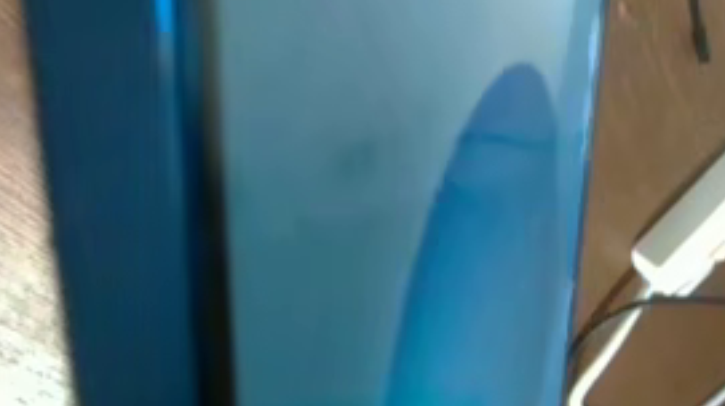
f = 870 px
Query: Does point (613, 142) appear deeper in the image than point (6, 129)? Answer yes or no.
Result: yes
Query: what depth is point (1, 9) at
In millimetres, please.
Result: That's 267 mm.
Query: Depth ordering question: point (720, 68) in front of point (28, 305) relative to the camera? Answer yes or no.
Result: no
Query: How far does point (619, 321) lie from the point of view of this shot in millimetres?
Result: Somewhere near 555 mm.
